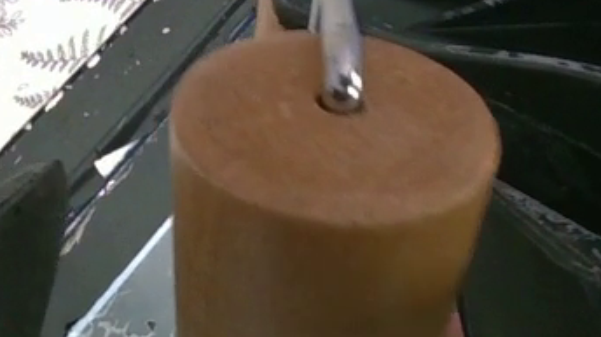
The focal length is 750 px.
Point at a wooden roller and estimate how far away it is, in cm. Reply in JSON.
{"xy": [332, 201], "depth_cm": 8.1}
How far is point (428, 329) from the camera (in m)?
0.093
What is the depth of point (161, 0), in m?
0.365
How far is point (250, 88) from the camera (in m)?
0.094
